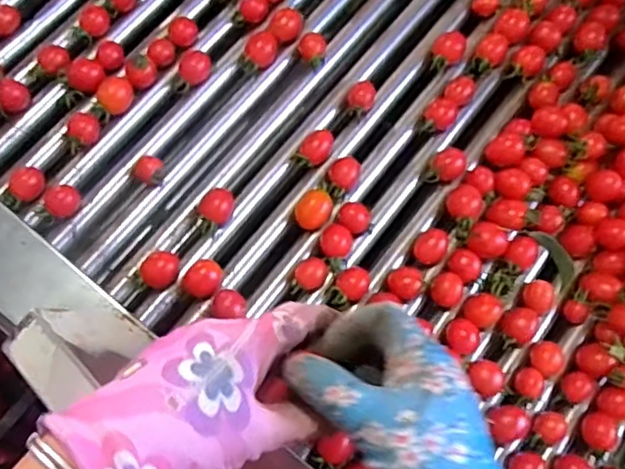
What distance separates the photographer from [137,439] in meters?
0.271

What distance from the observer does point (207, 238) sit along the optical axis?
0.502m

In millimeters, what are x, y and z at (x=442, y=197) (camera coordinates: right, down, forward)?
(111, -32, 552)

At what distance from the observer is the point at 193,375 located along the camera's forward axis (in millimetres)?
291

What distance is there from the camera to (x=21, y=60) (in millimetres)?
513

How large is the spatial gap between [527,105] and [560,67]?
0.155 ft

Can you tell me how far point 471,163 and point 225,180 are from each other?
0.714 ft

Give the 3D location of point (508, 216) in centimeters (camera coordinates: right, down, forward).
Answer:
(16.1, -1.5, 53.5)

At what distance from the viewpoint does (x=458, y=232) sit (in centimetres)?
53.7

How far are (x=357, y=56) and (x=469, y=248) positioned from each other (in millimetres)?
204

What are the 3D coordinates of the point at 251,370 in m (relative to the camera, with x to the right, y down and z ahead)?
(-0.031, 0.067, 0.305)

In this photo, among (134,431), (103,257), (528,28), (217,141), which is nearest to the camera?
(134,431)

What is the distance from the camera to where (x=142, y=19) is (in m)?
0.539

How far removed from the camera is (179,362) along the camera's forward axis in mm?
299

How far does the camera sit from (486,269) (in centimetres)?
54.6

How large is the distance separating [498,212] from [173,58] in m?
0.306

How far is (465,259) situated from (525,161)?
0.107 meters

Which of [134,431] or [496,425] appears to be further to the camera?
[496,425]

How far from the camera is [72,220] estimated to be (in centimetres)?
48.2

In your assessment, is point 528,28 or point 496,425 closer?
point 496,425

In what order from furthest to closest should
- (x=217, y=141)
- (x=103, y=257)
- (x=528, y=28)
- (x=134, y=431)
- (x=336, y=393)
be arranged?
(x=528, y=28) > (x=217, y=141) > (x=103, y=257) > (x=336, y=393) > (x=134, y=431)

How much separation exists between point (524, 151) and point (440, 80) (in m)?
0.099

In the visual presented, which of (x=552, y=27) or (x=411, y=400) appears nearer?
(x=411, y=400)
